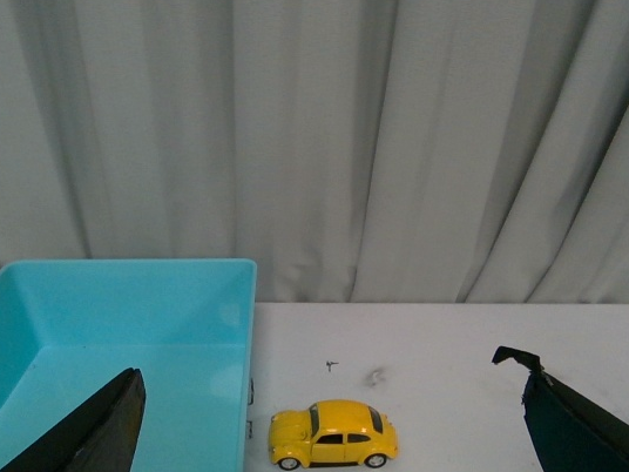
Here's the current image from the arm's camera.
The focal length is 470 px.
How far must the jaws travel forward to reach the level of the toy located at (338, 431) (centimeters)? 17.6cm
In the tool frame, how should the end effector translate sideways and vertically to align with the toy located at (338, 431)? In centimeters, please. Right by 3.5cm; down by 21.9cm
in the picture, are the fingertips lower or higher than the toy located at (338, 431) Higher
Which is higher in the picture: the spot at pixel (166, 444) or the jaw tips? The jaw tips
